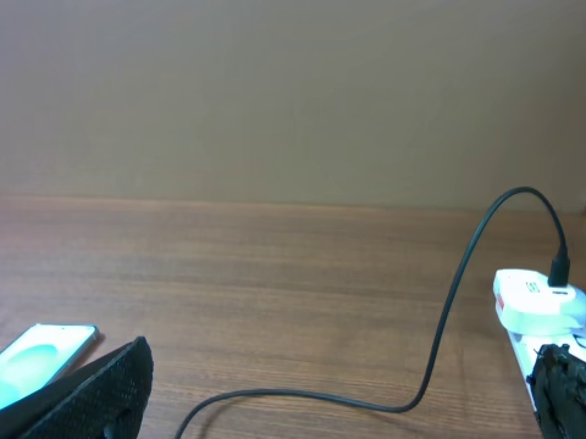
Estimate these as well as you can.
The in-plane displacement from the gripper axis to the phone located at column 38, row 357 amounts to 0.263 meters to the left and 0.178 meters down.
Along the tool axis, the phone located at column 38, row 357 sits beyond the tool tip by 0.183 meters.
